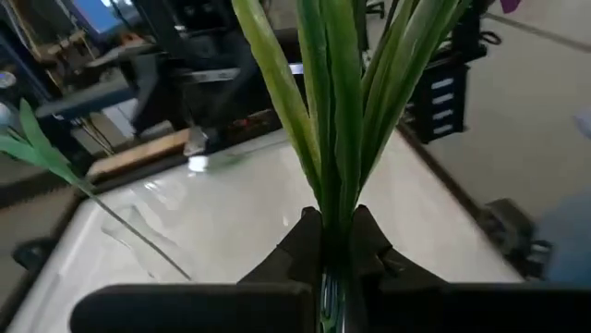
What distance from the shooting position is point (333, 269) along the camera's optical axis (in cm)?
9.0

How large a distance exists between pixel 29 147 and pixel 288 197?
13.76 inches

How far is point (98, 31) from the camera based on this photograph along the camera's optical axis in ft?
2.60

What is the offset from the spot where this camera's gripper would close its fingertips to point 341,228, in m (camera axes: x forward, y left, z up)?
(-0.022, -0.002, 0.002)

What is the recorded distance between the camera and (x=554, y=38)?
220.2 centimetres

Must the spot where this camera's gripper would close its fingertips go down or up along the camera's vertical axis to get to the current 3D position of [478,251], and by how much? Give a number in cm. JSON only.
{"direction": "down", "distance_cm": 7.9}

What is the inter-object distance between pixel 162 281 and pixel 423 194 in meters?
0.42

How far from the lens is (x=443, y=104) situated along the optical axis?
728 millimetres

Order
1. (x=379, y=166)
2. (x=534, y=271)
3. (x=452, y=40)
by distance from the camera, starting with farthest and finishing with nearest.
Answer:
(x=452, y=40)
(x=379, y=166)
(x=534, y=271)

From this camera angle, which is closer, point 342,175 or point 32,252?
point 342,175

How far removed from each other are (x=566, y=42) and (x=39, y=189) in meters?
4.55

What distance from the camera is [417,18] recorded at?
0.275 feet

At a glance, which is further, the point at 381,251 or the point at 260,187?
the point at 260,187

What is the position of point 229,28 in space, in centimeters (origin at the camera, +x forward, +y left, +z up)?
(25.5, 5.9, 12.0)

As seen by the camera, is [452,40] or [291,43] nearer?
[291,43]

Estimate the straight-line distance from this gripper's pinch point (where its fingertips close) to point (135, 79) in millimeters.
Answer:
239

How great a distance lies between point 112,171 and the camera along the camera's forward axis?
754mm

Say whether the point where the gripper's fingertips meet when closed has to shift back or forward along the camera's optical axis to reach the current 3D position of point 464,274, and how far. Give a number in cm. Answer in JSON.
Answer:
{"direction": "forward", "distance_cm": 23.1}

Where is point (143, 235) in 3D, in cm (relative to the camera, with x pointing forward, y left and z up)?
(55.7, 29.0, -12.4)

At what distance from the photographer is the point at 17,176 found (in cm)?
315.7

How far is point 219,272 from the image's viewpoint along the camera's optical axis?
1.455 feet

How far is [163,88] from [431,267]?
35.3 centimetres

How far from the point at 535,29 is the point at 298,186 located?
2870 mm

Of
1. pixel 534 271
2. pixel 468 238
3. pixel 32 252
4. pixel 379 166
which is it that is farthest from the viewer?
pixel 32 252

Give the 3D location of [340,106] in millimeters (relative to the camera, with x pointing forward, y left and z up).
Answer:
(83, -12, 17)

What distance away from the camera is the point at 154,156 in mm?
748

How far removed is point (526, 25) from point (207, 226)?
10.209 feet
